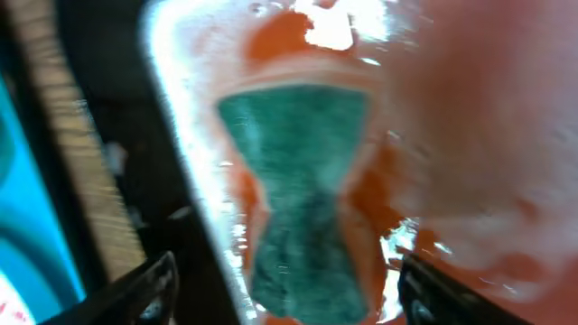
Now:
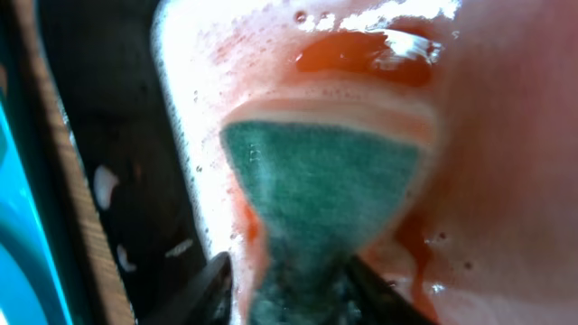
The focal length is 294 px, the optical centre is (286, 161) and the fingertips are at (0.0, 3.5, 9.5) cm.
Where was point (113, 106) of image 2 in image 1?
[114, 94]
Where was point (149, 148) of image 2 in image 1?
[146, 129]
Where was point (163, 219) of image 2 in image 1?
[165, 187]
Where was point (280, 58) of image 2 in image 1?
[244, 44]
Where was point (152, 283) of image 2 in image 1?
[157, 239]
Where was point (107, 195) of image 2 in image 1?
[120, 164]
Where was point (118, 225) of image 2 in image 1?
[130, 189]
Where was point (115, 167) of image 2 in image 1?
[123, 142]
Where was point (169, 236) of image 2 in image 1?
[168, 204]
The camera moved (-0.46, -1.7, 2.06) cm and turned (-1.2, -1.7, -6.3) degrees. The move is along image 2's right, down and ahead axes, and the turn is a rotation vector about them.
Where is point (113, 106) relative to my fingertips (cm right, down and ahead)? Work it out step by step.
Same point in image 1: (114, 94)
Lens distortion: small
Without the rotation = (114, 94) rotated by (1.2, 1.7, 6.3) degrees = (133, 71)
Parallax in y = 71 - 106 = -35 px
Pixels from centre = 71 - 161 = -90 px
Depth = (focal length * move down - pixels from centre * move ahead) / parallax = (294 * (-1.7) - (-90) * 2.06) / (-35) = (-499.8 - (-185.4)) / (-35) = -314.4 / (-35) = 9.0 cm
Right of the camera = (x - centre x) * depth / focal length = (113 - 286) * 9.0 / 294 = -5.3 cm
Down from the camera = (y - centre y) * depth / focal length = (106 - 161) * 9.0 / 294 = -1.7 cm
Offset = (right, down, depth) - fingertips = (-5.3, -1.7, 9.0) - (0.0, 3.5, 9.5) = (-5.3, -5.2, -0.5) cm
Would the fingertips close on that exact spot? no
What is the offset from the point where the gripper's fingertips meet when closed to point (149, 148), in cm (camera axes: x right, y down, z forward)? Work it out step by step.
Same point in image 1: (146, 129)
Lens distortion: small
Without the rotation = (146, 129) rotated by (1.2, 1.7, 6.3) degrees = (161, 109)
Parallax in y = 109 - 148 = -39 px
Pixels from centre = 109 - 161 = -52 px
Depth = (focal length * move down - pixels from centre * move ahead) / parallax = (294 * (-1.7) - (-52) * 2.06) / (-39) = (-499.8 - (-107.12)) / (-39) = -392.68 / (-39) = 10.1 cm
Right of the camera = (x - centre x) * depth / focal length = (149 - 286) * 10.1 / 294 = -4.7 cm
Down from the camera = (y - centre y) * depth / focal length = (148 - 161) * 10.1 / 294 = -0.4 cm
Offset = (right, down, depth) - fingertips = (-4.7, -0.4, 10.1) - (0.0, 3.5, 9.5) = (-4.7, -3.9, 0.6) cm
Would the fingertips close on that exact spot? no
